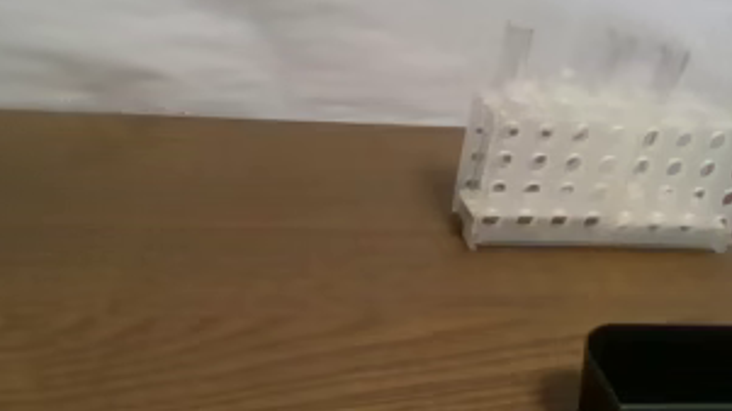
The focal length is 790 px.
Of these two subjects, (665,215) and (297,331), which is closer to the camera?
(297,331)

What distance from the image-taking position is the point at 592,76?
66.1 cm

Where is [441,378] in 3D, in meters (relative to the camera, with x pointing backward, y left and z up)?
(-0.382, -0.036, -0.084)

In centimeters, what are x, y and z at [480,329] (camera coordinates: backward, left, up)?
(-42.1, -6.0, -6.6)

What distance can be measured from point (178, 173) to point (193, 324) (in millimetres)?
168

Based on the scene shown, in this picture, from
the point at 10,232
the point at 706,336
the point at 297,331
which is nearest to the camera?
the point at 706,336

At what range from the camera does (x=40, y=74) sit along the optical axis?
59.0 cm

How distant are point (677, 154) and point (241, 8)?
0.323 m

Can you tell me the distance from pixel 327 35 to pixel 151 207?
0.673ft

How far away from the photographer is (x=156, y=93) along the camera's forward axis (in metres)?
0.613

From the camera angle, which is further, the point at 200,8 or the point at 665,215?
the point at 200,8

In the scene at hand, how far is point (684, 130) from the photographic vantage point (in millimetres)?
484

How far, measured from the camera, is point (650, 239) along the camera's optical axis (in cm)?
51.8

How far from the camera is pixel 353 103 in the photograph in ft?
2.103

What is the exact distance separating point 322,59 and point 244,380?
1.058ft

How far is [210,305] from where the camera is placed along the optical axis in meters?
0.413

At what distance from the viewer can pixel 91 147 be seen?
1.833ft

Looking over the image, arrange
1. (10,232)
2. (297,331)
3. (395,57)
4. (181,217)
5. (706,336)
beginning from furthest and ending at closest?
1. (395,57)
2. (181,217)
3. (10,232)
4. (297,331)
5. (706,336)

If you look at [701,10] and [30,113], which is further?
[701,10]

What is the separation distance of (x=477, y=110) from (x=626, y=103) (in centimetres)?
9.5

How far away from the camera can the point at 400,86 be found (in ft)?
2.097

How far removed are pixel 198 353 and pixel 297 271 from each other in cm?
9.1

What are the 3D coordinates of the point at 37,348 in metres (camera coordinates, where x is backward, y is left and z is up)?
(-0.366, 0.156, -0.068)
